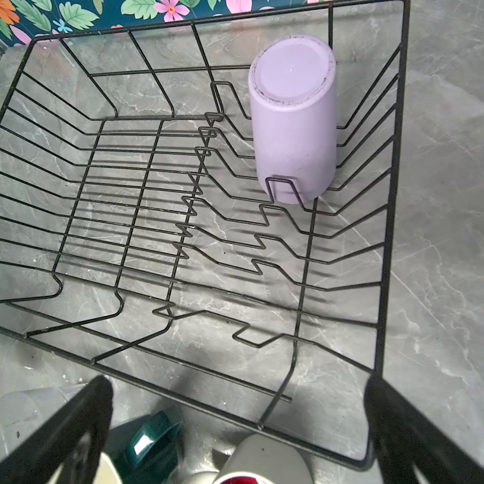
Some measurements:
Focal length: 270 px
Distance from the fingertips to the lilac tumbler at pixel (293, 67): 187 mm.
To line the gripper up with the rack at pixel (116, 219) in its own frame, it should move 168 mm to the left and 71 mm down.
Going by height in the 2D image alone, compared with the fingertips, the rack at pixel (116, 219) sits higher.
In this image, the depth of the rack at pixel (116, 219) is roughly 392 mm.
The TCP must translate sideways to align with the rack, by 168 mm to the left.
